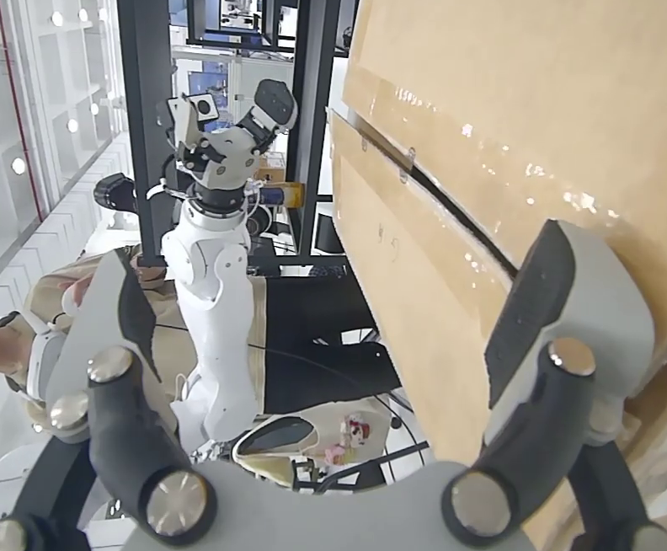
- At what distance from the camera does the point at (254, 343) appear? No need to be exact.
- Around 39 in
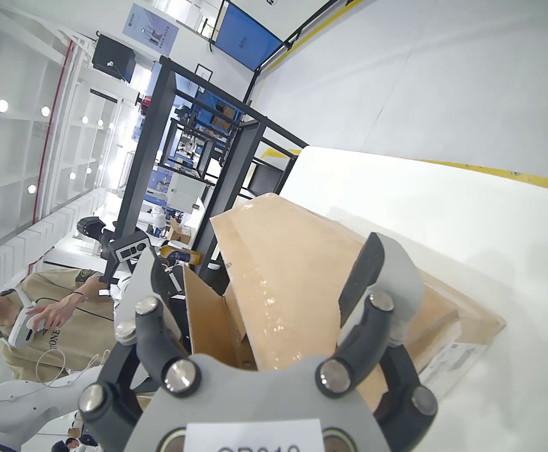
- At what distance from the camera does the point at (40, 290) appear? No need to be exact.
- Around 29 in
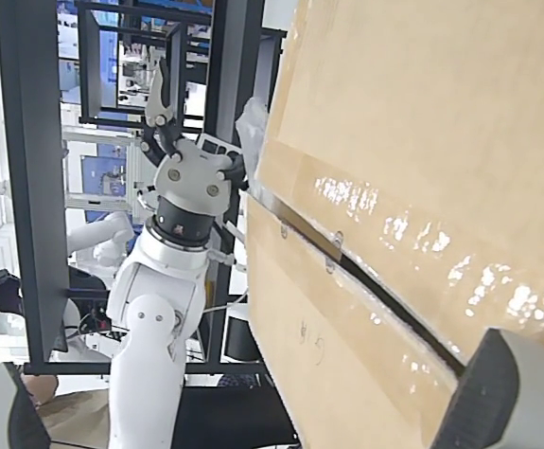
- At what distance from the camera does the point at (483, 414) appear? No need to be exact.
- Around 3 in
